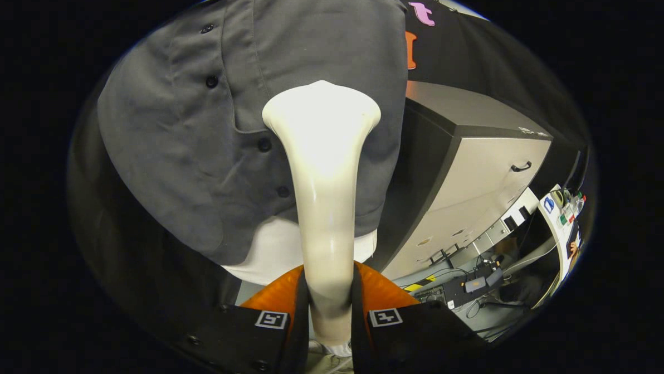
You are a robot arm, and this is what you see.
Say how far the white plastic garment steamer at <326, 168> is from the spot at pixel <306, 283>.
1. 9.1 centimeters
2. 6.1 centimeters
1.
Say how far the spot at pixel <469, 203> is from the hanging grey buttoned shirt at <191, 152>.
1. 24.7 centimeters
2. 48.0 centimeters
2.
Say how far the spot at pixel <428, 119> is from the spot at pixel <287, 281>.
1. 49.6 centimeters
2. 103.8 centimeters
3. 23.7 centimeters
3.
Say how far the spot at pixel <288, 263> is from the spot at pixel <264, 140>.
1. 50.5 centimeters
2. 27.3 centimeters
2.
